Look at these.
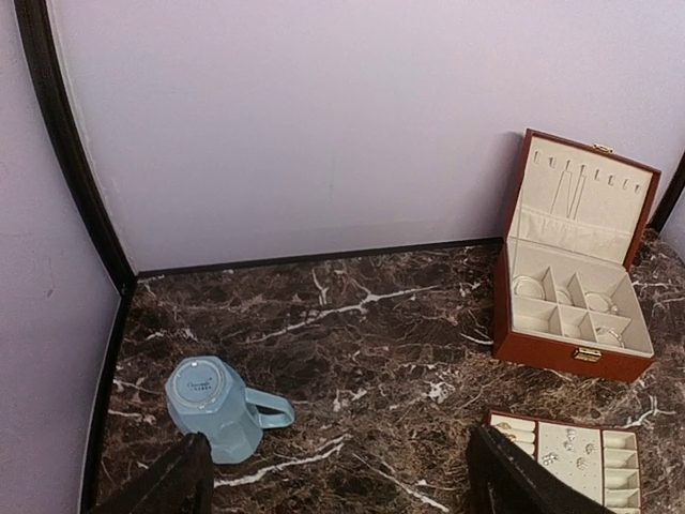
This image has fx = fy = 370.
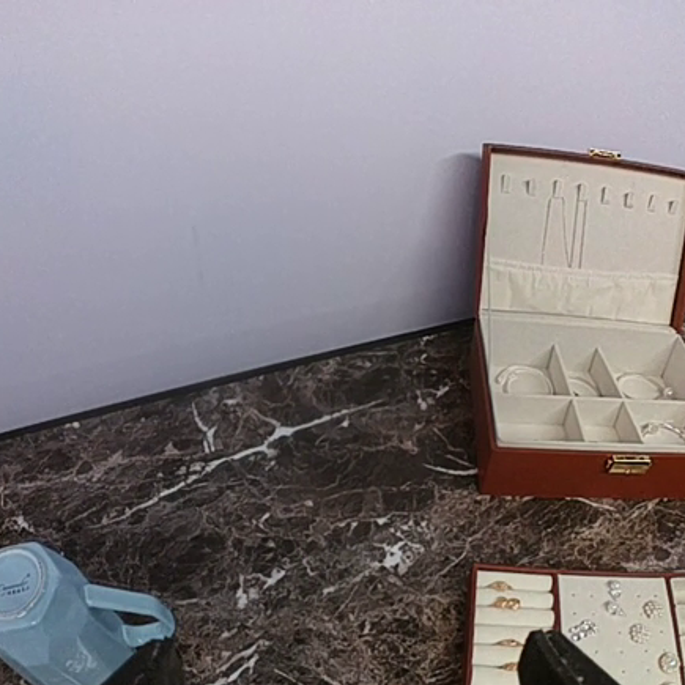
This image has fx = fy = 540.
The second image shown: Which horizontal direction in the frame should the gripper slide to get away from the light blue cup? Right.
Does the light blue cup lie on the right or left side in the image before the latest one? Left.
